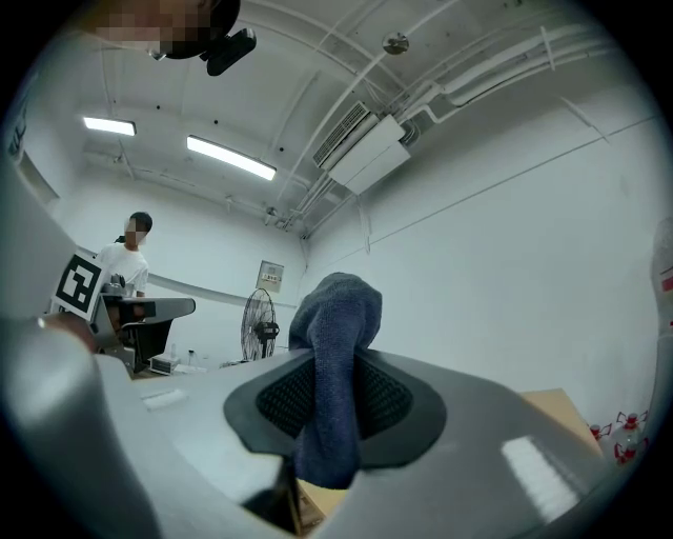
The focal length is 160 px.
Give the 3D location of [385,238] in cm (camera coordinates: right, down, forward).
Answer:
(56.2, -34.2, 178.7)

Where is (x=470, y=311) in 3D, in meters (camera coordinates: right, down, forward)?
(0.945, 0.307, 0.910)

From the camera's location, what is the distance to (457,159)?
1.17m

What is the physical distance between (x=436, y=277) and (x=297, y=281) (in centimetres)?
269.9

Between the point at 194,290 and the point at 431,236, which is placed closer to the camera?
the point at 431,236

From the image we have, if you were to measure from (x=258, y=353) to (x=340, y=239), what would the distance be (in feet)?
6.50

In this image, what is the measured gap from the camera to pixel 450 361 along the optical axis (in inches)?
35.81

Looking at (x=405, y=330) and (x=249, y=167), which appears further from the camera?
(x=249, y=167)

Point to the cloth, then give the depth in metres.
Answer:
(334, 358), 0.087 metres

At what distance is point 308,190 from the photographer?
248.0cm

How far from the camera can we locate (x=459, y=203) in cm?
113.1

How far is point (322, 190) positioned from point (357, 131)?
45.95 inches

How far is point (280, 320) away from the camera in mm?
2909

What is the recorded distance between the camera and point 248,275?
271.1 cm

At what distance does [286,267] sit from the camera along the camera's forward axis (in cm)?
320.8

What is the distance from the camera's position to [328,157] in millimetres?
1673

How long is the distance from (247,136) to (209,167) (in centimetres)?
93.6

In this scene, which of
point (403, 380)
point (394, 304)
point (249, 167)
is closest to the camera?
point (403, 380)
